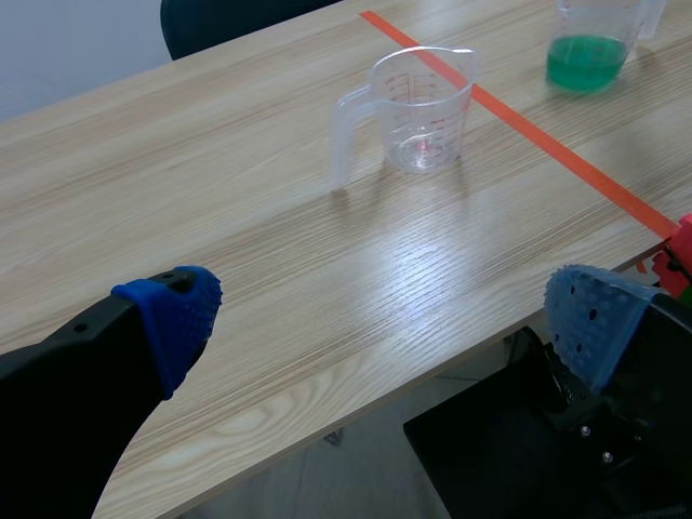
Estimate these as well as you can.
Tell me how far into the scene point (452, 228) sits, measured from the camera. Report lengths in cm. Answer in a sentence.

Point (452, 228) has a depth from the camera of 36.5 centimeters.

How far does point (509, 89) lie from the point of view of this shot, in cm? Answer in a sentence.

Measured from the camera, point (509, 89) is 47.4 centimeters away.

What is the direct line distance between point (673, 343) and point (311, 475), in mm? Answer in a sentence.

The distance separating point (673, 343) and point (311, 475) is roughly 990 millimeters.

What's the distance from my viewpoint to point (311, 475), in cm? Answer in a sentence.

Seen from the camera, point (311, 475) lies at a depth of 94.6 centimeters.

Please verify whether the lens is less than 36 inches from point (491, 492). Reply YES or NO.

YES

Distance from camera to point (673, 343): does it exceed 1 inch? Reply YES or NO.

YES

